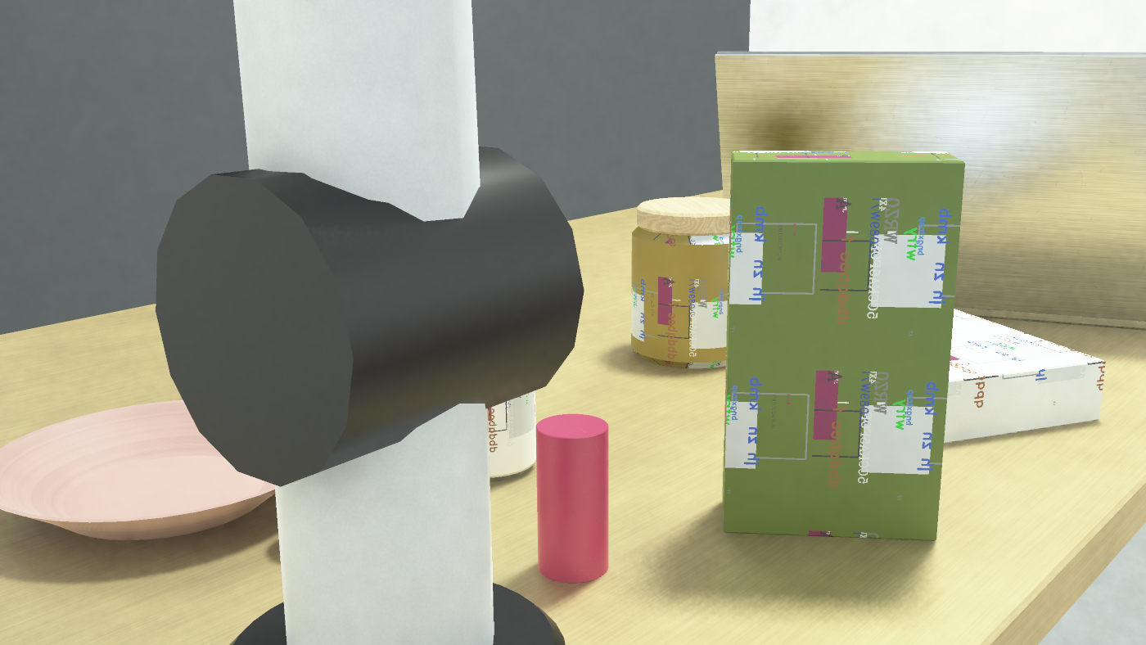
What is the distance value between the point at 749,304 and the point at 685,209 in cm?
28.3

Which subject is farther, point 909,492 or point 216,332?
point 909,492

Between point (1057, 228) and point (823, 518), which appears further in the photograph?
point (1057, 228)

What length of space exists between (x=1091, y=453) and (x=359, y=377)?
0.487m

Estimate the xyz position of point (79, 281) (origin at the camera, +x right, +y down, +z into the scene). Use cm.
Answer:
(-120.5, -10.1, 284.5)

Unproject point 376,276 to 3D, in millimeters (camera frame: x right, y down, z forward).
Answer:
(-50, -12, 296)

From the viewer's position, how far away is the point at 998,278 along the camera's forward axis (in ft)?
2.976

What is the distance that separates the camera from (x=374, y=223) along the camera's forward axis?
30.5 cm

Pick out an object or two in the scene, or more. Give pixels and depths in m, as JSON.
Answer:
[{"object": "jar", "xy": [681, 281], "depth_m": 0.779}, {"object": "box", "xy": [839, 341], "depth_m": 0.513}]

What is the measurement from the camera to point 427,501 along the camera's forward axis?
0.336m

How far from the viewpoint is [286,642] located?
0.380 meters

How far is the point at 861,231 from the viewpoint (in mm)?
500

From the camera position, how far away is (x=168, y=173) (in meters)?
2.847

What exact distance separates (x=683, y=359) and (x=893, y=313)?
294 mm

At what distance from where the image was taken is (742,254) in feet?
1.666

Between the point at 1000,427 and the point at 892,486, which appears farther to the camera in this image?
the point at 1000,427

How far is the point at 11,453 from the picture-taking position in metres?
0.587

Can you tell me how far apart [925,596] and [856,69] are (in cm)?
48.7
